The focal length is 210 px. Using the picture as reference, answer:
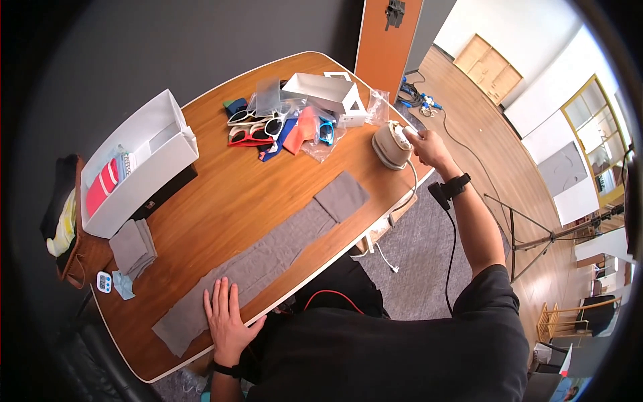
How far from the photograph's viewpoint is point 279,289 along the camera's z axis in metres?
0.435

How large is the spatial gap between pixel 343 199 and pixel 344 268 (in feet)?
0.756

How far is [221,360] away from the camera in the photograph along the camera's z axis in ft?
1.017

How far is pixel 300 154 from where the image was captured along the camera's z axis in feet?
1.803

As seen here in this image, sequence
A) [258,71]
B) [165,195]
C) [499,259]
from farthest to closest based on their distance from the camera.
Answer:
[258,71]
[165,195]
[499,259]

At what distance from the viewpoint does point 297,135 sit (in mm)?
535

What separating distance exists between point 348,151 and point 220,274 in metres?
0.472

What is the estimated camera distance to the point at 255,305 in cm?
41.2

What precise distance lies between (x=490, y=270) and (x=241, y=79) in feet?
3.065

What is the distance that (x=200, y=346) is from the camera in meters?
0.340

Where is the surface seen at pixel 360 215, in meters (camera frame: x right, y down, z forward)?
(0.083, 0.021, 0.521)

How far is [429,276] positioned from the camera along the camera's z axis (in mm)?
1184

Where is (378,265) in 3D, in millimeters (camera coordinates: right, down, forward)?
(295, 338, 1151)

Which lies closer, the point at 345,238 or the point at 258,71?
the point at 345,238

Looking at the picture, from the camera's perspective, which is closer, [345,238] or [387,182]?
[345,238]

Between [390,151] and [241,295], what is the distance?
1.758 ft

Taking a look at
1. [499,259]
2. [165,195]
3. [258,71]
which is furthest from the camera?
[258,71]

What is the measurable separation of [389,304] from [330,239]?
0.853 m

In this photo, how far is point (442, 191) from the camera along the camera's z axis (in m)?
0.414

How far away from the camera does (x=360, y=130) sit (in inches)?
23.51

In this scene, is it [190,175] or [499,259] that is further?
[190,175]

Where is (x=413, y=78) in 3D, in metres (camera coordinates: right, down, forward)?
(0.915, -1.376, 1.741)

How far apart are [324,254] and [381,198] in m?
0.219
